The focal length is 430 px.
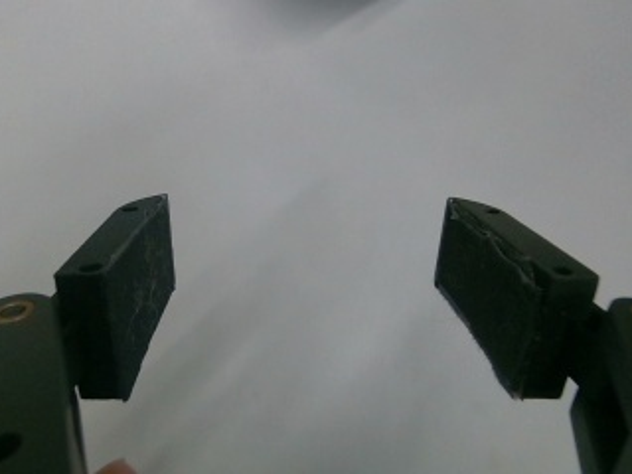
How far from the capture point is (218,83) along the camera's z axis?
0.629 ft

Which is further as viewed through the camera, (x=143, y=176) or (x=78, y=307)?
(x=143, y=176)

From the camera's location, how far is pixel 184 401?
0.138 m

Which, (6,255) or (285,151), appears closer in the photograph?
(6,255)

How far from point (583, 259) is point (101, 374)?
0.191 metres

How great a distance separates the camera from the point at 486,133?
20.9 centimetres

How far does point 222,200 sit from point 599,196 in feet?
0.559

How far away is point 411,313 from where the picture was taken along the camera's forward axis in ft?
0.545

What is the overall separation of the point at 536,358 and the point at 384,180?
117 mm

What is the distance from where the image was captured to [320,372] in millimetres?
151

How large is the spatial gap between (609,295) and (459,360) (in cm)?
7.4

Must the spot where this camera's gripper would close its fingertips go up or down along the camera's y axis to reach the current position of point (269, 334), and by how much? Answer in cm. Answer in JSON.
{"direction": "down", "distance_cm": 3.9}

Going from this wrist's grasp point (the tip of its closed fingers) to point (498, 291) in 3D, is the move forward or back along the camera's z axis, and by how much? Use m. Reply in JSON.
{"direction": "back", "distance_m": 0.019}

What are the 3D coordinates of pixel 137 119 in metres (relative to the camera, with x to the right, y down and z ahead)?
(-0.077, -0.050, 0.177)

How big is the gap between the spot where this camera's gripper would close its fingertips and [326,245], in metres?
0.064

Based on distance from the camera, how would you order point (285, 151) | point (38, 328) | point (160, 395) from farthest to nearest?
point (285, 151)
point (160, 395)
point (38, 328)

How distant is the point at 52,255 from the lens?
0.148 metres

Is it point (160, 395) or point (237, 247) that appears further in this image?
point (237, 247)

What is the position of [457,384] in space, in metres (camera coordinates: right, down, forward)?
(0.050, 0.053, 0.158)

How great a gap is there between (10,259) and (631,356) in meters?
0.175

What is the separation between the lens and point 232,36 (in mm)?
204

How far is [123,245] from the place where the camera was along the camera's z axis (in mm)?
79

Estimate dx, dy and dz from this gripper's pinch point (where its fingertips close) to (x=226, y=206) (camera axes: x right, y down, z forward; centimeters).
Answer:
(-3.1, -0.8, 6.2)

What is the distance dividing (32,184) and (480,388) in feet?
0.608

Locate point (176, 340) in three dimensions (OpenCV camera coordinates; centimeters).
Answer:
(-4.9, 3.6, 14.5)

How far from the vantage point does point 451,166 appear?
7.78 inches

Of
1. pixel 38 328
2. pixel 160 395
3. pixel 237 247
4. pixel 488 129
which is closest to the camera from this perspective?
pixel 38 328
